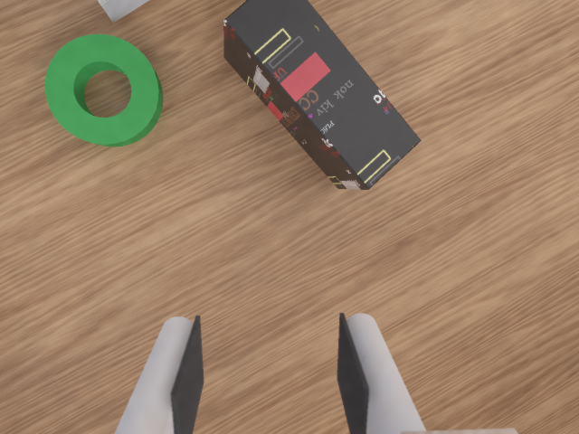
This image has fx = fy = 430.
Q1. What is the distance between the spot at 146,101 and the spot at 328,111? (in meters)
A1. 0.110

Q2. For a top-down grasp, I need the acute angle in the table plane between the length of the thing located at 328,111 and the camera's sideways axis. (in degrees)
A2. 48

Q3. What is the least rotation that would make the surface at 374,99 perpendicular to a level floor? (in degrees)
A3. 90

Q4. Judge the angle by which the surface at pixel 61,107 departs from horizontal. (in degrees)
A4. 0

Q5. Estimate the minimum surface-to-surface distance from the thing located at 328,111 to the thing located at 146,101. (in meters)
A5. 0.043

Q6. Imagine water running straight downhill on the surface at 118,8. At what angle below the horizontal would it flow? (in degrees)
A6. 90

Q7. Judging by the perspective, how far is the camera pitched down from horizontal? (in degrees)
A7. 80

